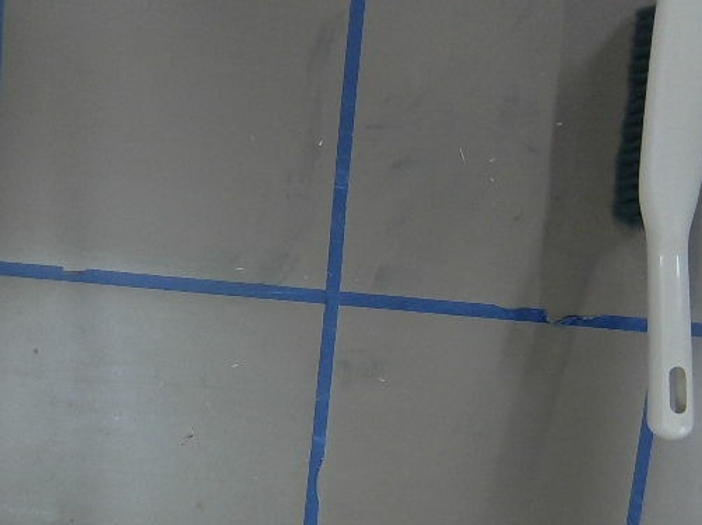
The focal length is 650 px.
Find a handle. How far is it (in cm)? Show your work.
Pixel: (669, 401)
Opposite edges: (670, 239), (670, 439)
Size in the image = 439 - 239 = 200 px
Actual size ≈ 12.1 cm
Distance from the camera = focal length × actual size / size in the image = 650 × 12.1 / 200 = 39.3 cm
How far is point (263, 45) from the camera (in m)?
0.436
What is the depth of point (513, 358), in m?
0.465
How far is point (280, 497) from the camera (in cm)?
47.6
